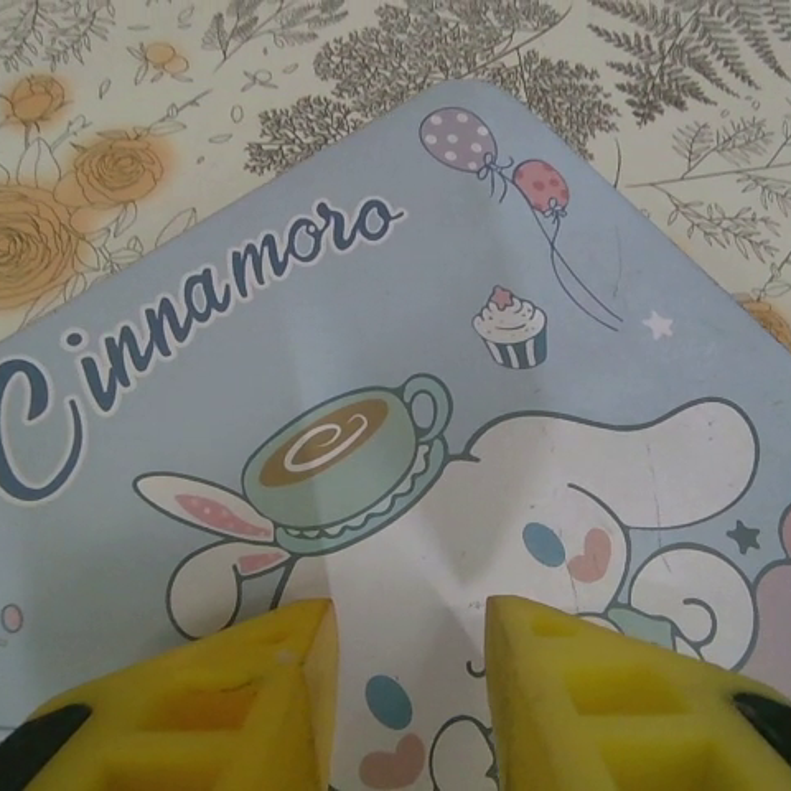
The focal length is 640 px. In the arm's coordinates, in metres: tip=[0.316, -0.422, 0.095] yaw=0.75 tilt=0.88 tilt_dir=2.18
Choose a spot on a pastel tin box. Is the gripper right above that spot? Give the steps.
Pastel tin box: at (424, 383)
Where the gripper would land: (398, 636)
Gap right in the image ≈ 0.005 m
Gap up in the image ≈ 0.043 m
Image right, in the arm's axes = (cos(yaw), sin(yaw)) = (cos(0.75), sin(0.75)) = (0.732, 0.682)
Image up, in the arm's axes = (-sin(yaw), cos(yaw)) = (-0.682, 0.732)
Move = gap right × image right + gap up × image up = 0.005 × (0.732, 0.682) + 0.043 × (-0.682, 0.732) = (-0.026, 0.035) m
Target = tip + move = (0.316, -0.422) + (-0.026, 0.035) = (0.290, -0.387) m
Length of the move = √((-0.026)² + 0.035²) = 0.044 m
Lined up (within 0.02 m)? 0.044 ≥ 0.02, so no
